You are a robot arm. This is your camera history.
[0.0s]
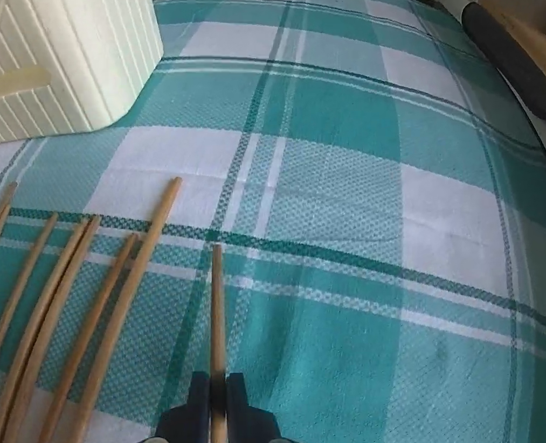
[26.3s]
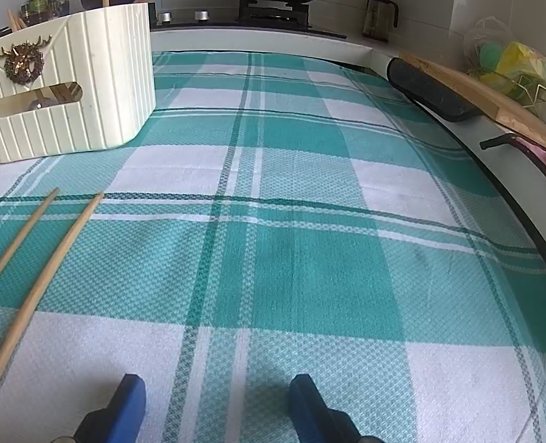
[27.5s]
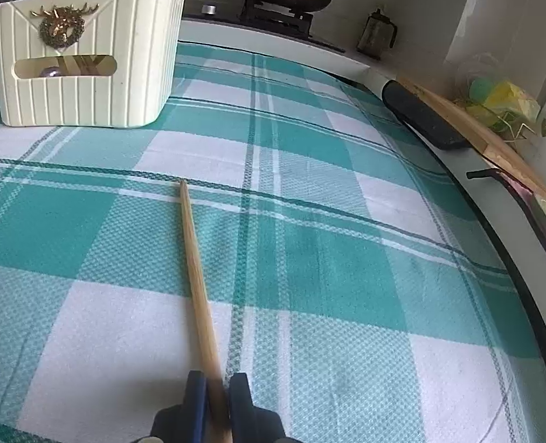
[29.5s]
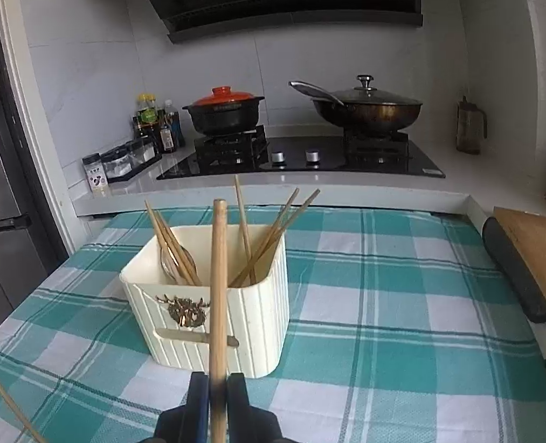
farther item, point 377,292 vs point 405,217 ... Point 405,217
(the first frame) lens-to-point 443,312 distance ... 15.1 cm
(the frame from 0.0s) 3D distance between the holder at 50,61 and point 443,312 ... 25.9 cm
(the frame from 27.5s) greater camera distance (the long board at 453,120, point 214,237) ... The long board at 453,120
